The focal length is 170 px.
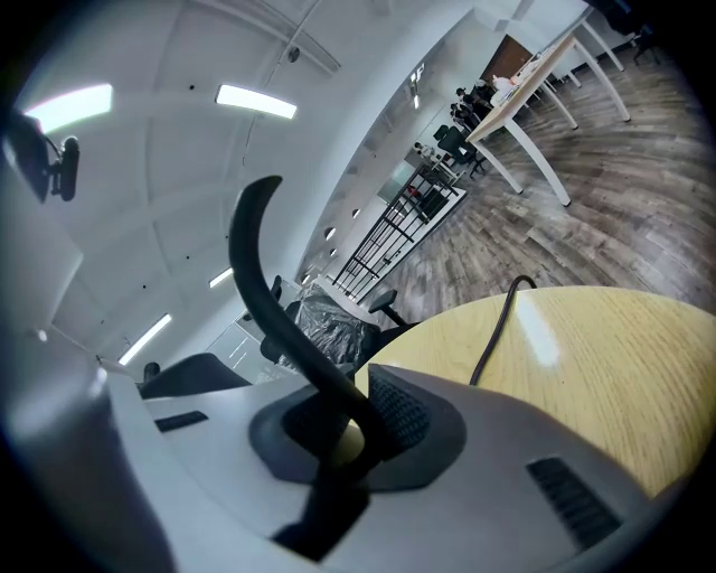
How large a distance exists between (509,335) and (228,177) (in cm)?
382.6

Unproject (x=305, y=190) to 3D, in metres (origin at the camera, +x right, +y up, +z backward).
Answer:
(-1.149, 1.993, -3.311)

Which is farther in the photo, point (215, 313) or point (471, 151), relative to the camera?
point (215, 313)

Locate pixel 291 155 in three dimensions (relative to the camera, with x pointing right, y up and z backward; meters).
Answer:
(-1.387, 2.624, -2.843)

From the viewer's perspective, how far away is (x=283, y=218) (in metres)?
3.84

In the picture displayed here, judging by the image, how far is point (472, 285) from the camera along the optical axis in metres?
1.18

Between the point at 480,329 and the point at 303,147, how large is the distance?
3943mm

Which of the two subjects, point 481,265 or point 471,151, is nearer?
point 481,265

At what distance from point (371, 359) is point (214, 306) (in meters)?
4.64

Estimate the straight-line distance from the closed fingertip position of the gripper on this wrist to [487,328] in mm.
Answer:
144

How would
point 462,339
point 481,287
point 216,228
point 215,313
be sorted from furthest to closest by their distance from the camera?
point 215,313
point 216,228
point 481,287
point 462,339

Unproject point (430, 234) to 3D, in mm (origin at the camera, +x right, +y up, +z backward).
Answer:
(1344, 908, -2978)

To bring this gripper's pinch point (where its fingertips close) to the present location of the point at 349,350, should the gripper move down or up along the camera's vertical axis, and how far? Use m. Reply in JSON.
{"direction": "down", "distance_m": 0.320}

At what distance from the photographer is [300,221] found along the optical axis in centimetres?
379.9

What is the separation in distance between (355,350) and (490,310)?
2.720 ft

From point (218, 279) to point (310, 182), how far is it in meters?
2.70

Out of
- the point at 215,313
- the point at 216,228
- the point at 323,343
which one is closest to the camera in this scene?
the point at 323,343

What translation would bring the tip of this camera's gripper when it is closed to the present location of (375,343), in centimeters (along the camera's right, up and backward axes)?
(10.4, -30.5, -85.2)

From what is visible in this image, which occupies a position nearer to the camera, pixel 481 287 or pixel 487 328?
pixel 487 328

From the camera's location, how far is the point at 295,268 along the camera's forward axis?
480.8 cm

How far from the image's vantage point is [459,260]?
158.9 centimetres

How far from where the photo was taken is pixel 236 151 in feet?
6.64

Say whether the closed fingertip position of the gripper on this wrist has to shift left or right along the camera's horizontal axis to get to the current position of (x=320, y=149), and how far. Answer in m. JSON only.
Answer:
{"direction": "left", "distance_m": 0.735}

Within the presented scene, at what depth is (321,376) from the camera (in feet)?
0.23

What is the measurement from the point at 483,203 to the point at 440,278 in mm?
1227

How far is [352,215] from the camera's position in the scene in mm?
5317

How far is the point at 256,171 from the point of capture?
270.0cm
